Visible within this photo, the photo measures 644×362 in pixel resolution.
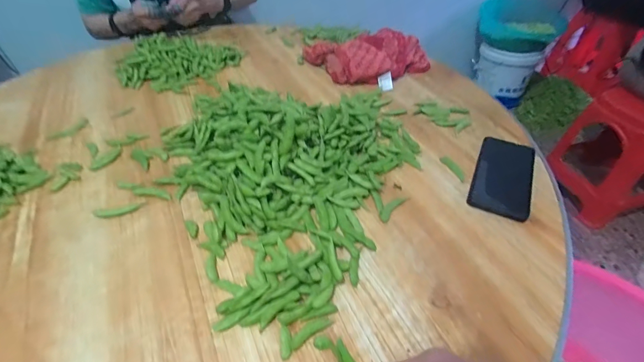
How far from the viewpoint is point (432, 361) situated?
0.23 m

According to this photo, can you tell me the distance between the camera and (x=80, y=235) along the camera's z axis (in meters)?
0.44

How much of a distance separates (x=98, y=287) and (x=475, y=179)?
513mm

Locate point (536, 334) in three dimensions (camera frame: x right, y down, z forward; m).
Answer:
(0.214, 0.154, 0.332)

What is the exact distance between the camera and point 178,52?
2.487ft

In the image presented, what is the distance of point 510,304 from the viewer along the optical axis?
353 millimetres

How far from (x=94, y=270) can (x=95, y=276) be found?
1.0 cm

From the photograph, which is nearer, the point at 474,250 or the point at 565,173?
the point at 474,250

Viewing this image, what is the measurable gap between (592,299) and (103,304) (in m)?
0.73

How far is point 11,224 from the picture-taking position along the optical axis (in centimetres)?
46.4

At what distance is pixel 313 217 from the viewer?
45.4cm

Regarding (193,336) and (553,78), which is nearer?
(193,336)

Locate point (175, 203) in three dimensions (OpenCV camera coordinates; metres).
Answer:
(-0.214, 0.033, 0.483)

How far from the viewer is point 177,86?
2.368ft

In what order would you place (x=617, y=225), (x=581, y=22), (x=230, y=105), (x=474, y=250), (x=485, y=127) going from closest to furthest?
(x=474, y=250), (x=230, y=105), (x=485, y=127), (x=617, y=225), (x=581, y=22)

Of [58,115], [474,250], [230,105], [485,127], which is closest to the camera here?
[474,250]

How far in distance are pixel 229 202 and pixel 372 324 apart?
232 mm

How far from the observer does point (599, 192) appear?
4.499ft

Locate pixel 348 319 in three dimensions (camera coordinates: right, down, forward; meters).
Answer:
(0.028, 0.147, 0.351)

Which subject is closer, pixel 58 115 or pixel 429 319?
pixel 429 319

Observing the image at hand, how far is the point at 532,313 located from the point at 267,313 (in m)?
0.28

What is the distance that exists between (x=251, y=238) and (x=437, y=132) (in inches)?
14.51

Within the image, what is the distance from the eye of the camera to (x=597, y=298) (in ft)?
1.80
